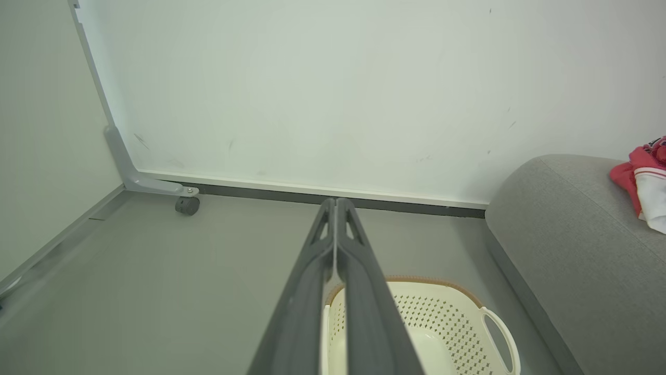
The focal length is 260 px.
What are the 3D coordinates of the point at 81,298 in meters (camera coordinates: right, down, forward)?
(-0.540, 0.216, 0.503)

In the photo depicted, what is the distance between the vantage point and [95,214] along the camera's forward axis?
0.653 m

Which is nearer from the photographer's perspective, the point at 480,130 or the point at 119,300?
the point at 119,300

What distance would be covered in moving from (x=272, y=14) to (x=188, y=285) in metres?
0.630

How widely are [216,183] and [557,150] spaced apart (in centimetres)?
102.8

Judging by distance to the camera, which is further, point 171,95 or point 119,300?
point 171,95

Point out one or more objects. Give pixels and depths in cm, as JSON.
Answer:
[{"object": "basket", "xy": [442, 323], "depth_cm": 51.7}]

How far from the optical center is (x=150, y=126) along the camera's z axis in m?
0.673

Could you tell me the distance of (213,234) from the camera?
0.682 meters

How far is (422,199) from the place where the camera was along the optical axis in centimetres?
81.1

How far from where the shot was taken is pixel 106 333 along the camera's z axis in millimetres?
461

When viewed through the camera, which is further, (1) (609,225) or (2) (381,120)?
(2) (381,120)

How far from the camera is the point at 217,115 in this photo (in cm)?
66.0

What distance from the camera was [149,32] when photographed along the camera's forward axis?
0.546 m

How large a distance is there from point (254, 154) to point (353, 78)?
1.131 ft

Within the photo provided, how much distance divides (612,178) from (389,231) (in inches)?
20.05

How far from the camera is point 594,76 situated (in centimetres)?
60.6

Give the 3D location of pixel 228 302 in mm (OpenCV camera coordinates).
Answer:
(-233, 231, 545)
